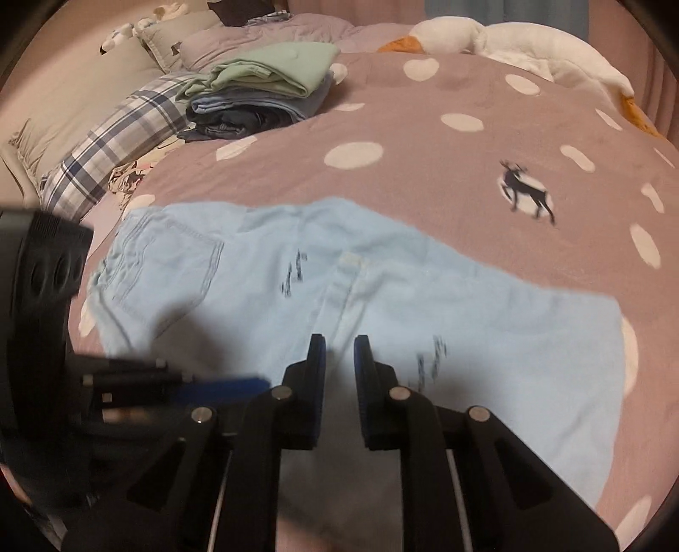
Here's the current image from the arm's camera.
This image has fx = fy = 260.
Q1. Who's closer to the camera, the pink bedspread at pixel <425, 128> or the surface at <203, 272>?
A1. surface at <203, 272>

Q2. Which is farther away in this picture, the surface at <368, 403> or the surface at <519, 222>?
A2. surface at <519, 222>

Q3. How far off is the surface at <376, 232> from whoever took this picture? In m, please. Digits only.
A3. 0.171

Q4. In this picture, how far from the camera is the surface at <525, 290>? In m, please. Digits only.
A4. 0.141

